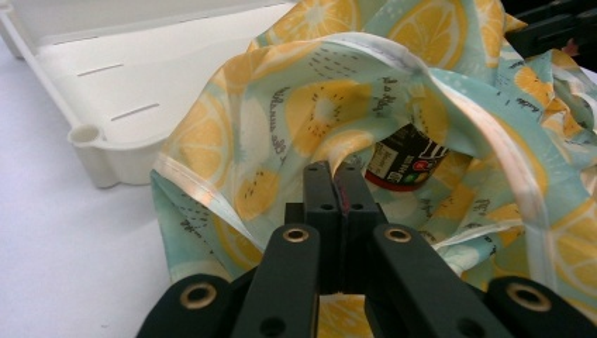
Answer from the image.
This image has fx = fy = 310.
Camera distance of point column 347, row 130?
Answer: ~13.1 centimetres.
Let me know the depth of point column 317, row 172.
Answer: ~10.6 centimetres.
depth from camera for point column 206, row 51
Answer: ~29.7 centimetres.
How far away from the viewer does point column 577, row 21 sit?
Answer: ~21.5 centimetres.
Need depth of point column 52, row 49 from the camera.
Answer: ~25.7 centimetres.
Taking depth into account, what's the distance between point column 231, row 26 and point column 317, row 172?
Answer: ~29.7 centimetres.
distance from camera to point column 231, row 26?
Answer: ~34.1 centimetres.
Please determine how far apart point column 52, row 49 and point column 206, row 51 are.
Answer: ~12.6 centimetres.
